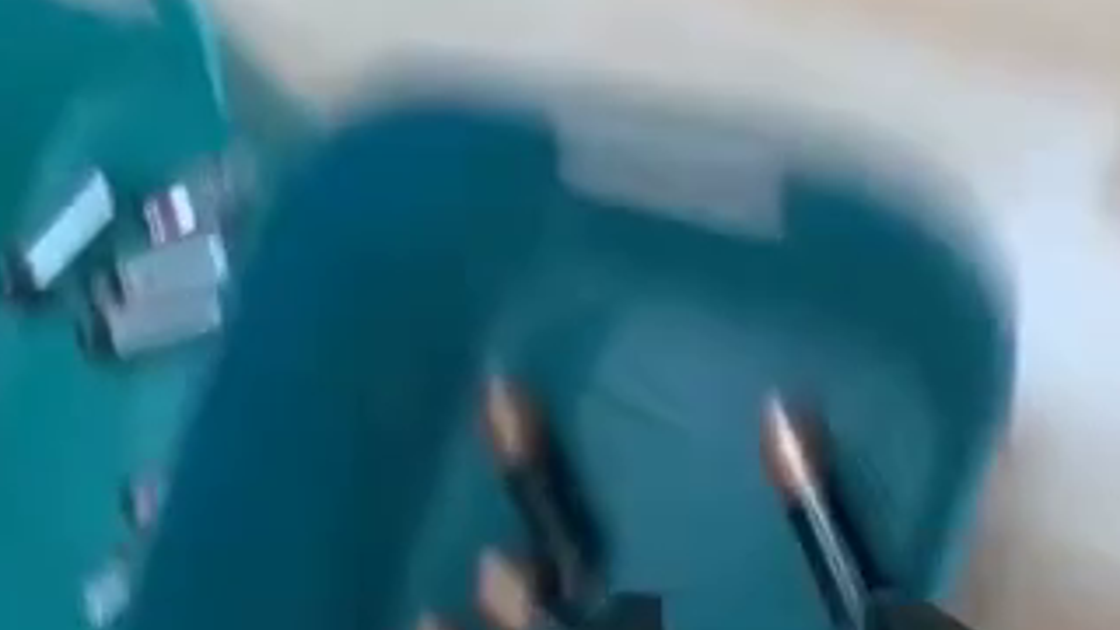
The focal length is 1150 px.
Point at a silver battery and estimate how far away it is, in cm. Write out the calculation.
Position in the image: (40, 264)
Opposite edges: (7, 290), (110, 186)
Span in pixels = √((110 − 7)² + (290 − 186)²) = 146 px
True span ≈ 4.3 cm
Distance from the camera = focal length × true span ÷ span in pixels = 1150 × 4.3 ÷ 146 = 33.9 cm
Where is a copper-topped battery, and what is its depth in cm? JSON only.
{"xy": [544, 491], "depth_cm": 26.7}
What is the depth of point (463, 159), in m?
0.218
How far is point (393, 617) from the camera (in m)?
0.269
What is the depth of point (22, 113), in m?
0.330
